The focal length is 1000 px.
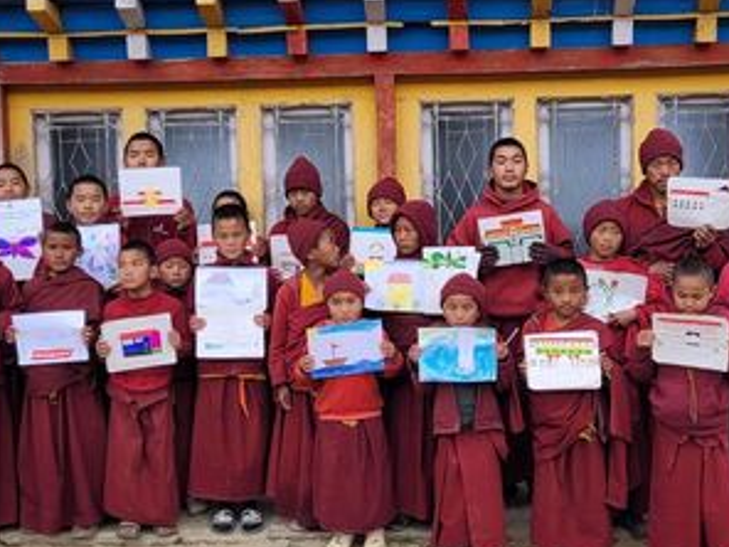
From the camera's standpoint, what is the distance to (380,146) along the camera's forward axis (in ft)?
18.4

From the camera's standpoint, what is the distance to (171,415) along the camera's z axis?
15.3 ft

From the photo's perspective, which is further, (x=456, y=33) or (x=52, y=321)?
(x=456, y=33)

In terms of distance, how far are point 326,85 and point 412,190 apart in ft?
2.56

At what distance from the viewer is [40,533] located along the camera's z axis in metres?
4.72

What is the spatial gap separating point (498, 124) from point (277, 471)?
7.74 ft

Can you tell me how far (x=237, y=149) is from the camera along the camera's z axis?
587 centimetres

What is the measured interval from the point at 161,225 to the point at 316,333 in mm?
1378

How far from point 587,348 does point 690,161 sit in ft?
6.78

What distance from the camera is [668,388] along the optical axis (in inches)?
159

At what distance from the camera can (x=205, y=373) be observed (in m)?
4.66

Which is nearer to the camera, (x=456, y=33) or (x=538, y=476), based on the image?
(x=538, y=476)

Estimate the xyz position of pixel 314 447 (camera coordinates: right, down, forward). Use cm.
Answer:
(-22, 78, 452)

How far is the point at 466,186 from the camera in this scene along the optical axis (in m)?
5.74

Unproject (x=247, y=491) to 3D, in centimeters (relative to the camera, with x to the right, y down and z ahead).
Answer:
(-54, 101, 467)

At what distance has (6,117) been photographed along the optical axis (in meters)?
5.86

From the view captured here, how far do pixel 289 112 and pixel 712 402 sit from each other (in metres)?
2.97

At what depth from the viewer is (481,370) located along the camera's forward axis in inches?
162

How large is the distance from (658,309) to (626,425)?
1.68 feet

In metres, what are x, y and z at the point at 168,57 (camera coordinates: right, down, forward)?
(-1.10, -1.22, 5.71)

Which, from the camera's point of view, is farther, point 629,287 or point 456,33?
point 456,33
